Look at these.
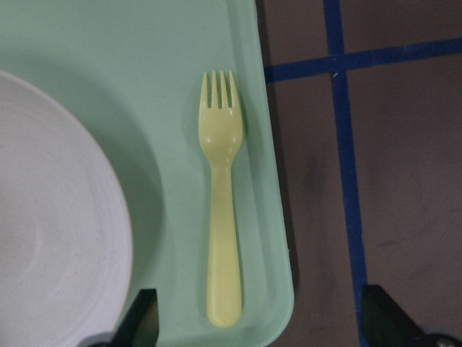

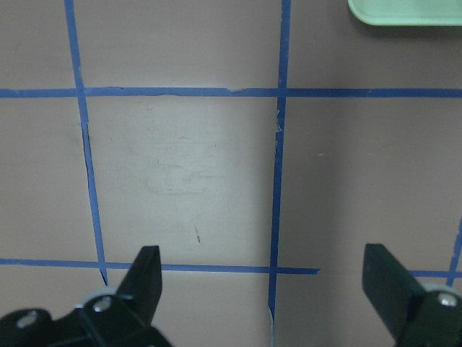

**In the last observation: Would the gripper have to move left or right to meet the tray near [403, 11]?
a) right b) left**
a

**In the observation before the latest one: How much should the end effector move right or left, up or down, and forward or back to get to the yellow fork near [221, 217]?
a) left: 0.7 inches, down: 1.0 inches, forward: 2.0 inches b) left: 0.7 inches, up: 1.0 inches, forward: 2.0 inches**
b

